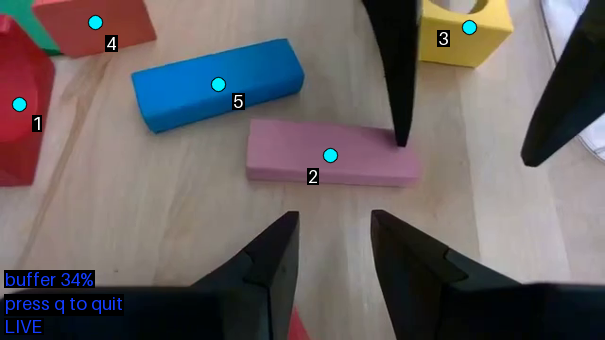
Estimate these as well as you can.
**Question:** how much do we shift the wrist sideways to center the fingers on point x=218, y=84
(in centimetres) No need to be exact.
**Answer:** left: 5cm

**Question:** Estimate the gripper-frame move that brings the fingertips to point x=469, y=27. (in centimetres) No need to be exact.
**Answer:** right: 7cm, up: 7cm and forward: 8cm

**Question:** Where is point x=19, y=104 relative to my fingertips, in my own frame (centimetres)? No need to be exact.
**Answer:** left: 13cm, up: 4cm and forward: 3cm

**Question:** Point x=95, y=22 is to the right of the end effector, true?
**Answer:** no

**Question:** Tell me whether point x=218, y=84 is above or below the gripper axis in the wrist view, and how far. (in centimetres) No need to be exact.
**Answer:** up: 4cm

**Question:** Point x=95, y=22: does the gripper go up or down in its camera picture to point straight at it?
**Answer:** up

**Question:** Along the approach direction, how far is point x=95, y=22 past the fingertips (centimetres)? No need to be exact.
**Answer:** about 5cm

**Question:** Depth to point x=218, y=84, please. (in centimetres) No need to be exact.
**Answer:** about 14cm

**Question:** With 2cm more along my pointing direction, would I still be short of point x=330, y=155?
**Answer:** yes

